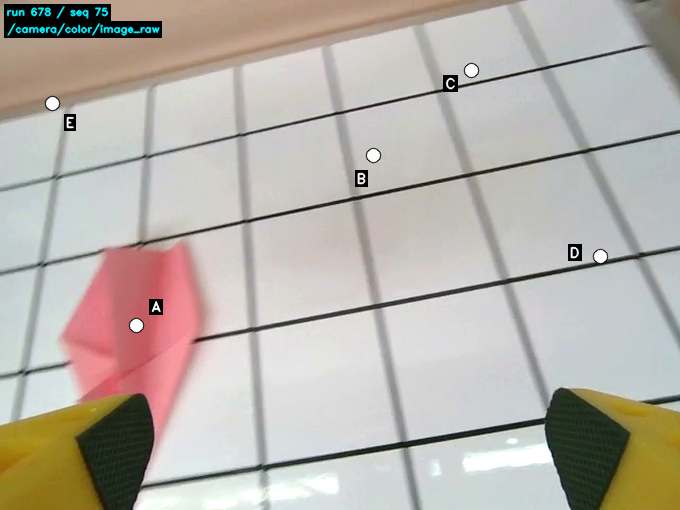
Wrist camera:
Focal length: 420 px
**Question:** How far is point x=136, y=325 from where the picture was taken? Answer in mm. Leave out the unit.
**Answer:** 335

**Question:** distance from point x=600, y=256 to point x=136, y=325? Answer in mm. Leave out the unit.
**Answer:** 367

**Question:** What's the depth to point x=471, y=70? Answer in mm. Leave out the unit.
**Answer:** 409

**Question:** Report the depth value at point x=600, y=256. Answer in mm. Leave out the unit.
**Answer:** 318

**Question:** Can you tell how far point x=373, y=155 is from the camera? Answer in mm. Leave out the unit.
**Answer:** 384

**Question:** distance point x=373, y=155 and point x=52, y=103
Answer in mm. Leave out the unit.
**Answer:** 384

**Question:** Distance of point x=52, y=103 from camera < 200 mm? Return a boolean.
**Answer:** False

